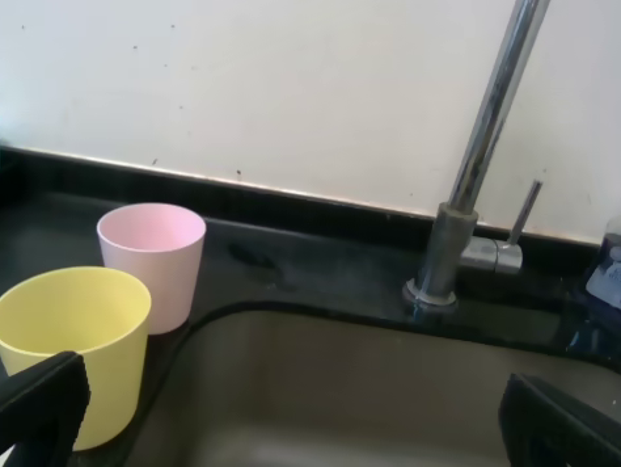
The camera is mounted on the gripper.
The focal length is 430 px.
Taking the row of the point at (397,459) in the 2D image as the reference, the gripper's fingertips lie above it.
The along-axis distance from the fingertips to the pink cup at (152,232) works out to 232 millimeters.
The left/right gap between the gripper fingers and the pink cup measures 118 millimeters left.
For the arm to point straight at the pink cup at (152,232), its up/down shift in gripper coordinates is 85 millimeters down.
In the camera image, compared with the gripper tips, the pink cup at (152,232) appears higher.
